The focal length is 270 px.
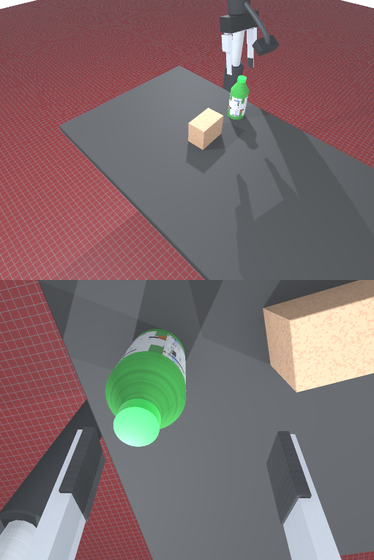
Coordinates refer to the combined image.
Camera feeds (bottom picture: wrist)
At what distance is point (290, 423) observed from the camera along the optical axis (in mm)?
372

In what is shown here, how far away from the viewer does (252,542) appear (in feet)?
1.599

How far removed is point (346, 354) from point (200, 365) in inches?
6.10

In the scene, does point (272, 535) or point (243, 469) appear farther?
point (272, 535)

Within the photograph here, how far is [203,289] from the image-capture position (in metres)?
0.292

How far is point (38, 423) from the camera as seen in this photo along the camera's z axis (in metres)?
1.259

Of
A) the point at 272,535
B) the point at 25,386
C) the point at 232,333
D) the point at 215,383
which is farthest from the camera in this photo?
the point at 25,386

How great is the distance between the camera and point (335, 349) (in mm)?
236

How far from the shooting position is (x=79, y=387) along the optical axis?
46.32 inches

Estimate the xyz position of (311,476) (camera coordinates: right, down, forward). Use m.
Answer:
(0.191, 0.087, 0.417)

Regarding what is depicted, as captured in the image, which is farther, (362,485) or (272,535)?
(272,535)

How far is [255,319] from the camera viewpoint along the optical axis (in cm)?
30.7

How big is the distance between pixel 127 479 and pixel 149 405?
0.265m

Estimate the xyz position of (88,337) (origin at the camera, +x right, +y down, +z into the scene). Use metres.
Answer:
(-0.113, -0.095, 0.315)

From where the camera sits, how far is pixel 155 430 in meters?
0.179

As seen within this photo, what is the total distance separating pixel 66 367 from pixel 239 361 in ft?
3.258

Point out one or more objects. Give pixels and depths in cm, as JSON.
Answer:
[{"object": "box", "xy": [323, 336], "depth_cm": 23.1}, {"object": "bottle", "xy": [147, 387], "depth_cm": 19.3}]

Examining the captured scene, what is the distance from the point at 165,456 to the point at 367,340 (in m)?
0.276
